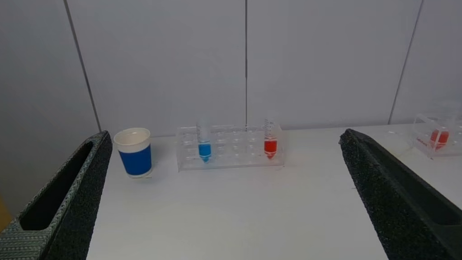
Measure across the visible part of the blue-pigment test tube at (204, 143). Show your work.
Physical span ≈ 10.7 cm
Endpoints: (202, 118), (206, 162)
Apparent span = √((206 − 202)² + (162 − 118)²) = 44 px
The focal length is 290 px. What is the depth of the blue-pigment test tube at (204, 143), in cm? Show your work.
Depth = focal length × physical span / apparent span = 290 × 10.7 / 44 = 70.5 cm
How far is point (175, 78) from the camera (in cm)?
74.4
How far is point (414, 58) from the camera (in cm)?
69.4
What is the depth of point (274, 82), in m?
0.740
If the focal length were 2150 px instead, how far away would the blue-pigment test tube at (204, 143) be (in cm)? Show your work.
Depth = focal length × physical span / apparent span = 2150 × 10.7 / 44 = 522.8 cm
